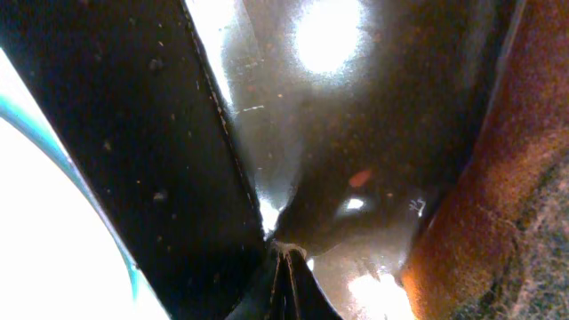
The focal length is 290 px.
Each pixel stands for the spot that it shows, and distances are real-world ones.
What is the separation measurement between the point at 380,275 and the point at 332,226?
2.7cm

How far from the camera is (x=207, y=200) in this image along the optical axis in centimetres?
7.5

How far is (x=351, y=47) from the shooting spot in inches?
2.69

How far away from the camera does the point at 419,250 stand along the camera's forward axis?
9.4cm

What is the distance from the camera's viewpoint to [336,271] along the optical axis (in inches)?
4.12

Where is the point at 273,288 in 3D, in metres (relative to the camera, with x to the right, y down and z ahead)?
(-0.002, 0.031, 0.068)

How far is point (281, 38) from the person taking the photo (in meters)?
0.070

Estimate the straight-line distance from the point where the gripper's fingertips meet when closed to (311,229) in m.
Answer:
0.015

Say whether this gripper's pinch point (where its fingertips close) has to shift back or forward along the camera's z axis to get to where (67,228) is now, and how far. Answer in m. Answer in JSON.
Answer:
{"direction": "forward", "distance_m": 0.040}

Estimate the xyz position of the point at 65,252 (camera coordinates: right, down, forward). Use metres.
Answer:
(-0.110, 0.047, 0.146)

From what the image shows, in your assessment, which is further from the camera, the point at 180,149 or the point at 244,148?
the point at 244,148

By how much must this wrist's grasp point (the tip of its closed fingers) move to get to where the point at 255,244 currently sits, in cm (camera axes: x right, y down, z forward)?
(-0.9, -0.6, 0.2)

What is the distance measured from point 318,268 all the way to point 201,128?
0.219 ft

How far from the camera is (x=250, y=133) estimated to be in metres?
0.084

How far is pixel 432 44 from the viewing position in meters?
0.065

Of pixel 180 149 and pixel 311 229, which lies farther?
pixel 311 229

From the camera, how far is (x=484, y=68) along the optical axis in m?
0.066

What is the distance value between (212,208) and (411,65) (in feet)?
0.201

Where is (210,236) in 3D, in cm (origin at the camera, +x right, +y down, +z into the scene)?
(-1.9, 2.0, 7.5)

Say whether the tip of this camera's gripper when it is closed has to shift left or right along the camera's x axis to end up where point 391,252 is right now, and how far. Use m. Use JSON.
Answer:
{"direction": "right", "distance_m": 0.037}

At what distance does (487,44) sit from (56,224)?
177mm

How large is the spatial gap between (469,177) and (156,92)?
8.2cm

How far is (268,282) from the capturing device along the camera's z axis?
0.070m

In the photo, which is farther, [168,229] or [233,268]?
[233,268]

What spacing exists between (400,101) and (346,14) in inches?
0.99
